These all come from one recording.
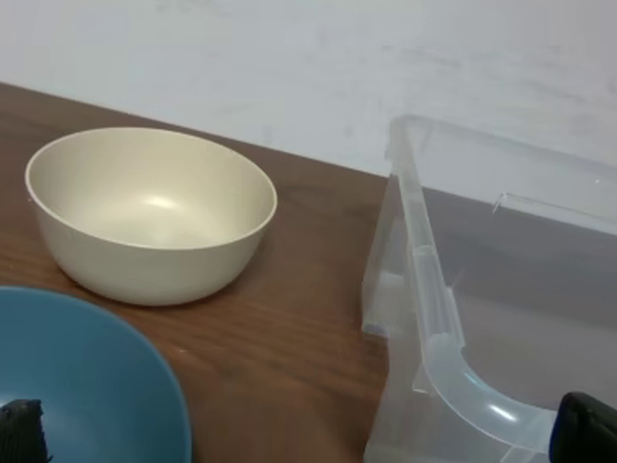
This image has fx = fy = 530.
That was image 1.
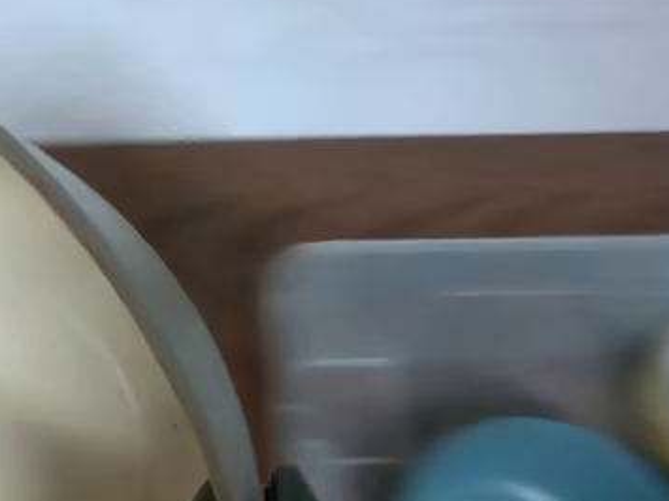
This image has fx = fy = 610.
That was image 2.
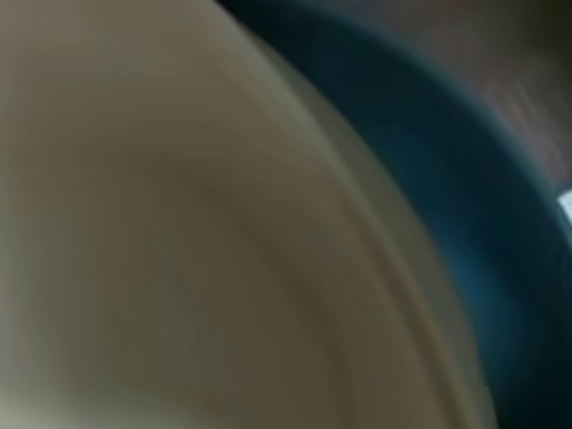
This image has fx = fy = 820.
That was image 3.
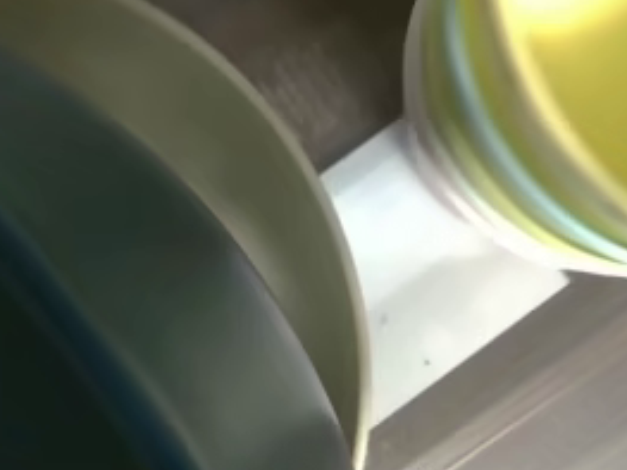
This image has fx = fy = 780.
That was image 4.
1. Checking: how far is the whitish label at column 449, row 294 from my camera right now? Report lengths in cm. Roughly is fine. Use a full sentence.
The camera is separated from the whitish label at column 449, row 294 by 23 centimetres.
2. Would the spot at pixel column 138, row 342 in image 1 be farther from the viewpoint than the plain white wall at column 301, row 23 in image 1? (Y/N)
N
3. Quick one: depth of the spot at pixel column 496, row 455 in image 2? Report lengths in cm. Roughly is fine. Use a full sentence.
Seen from the camera, the spot at pixel column 496, row 455 in image 2 lies at a depth of 35 centimetres.
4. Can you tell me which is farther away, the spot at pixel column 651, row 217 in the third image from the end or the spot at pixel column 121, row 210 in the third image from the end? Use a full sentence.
Looking at the spot at pixel column 651, row 217 in the third image from the end and the spot at pixel column 121, row 210 in the third image from the end, the one further back is the spot at pixel column 651, row 217 in the third image from the end.
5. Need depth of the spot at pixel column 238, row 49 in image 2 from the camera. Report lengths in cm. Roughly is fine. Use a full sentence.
The spot at pixel column 238, row 49 in image 2 has a depth from the camera of 45 centimetres.
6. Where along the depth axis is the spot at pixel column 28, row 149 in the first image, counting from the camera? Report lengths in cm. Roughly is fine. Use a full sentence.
The spot at pixel column 28, row 149 in the first image has a depth from the camera of 48 centimetres.
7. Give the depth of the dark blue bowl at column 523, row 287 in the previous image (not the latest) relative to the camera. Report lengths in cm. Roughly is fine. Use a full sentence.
The dark blue bowl at column 523, row 287 in the previous image (not the latest) is at a depth of 14 centimetres.
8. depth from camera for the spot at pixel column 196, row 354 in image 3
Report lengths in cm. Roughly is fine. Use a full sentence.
In camera coordinates, the spot at pixel column 196, row 354 in image 3 has a depth of 14 centimetres.
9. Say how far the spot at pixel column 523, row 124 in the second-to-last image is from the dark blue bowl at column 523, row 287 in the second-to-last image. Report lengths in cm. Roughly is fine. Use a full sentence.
The distance from the spot at pixel column 523, row 124 in the second-to-last image to the dark blue bowl at column 523, row 287 in the second-to-last image is 9 centimetres.
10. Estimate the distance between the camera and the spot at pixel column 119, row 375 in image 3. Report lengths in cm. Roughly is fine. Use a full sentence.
The camera is separated from the spot at pixel column 119, row 375 in image 3 by 14 centimetres.
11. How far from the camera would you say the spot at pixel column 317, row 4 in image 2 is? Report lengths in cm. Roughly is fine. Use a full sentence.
Along the camera's viewing axis, the spot at pixel column 317, row 4 in image 2 is 43 centimetres out.
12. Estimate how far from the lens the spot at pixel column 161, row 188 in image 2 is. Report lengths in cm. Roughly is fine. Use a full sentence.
The range from the camera to the spot at pixel column 161, row 188 in image 2 is 49 centimetres.
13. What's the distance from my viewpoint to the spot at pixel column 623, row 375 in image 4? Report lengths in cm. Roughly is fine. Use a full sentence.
The spot at pixel column 623, row 375 in image 4 has a depth from the camera of 24 centimetres.
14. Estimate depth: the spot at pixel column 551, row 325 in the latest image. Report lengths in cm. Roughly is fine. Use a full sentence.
The spot at pixel column 551, row 325 in the latest image has a depth from the camera of 23 centimetres.
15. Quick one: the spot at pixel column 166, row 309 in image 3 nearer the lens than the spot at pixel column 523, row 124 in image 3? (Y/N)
Y
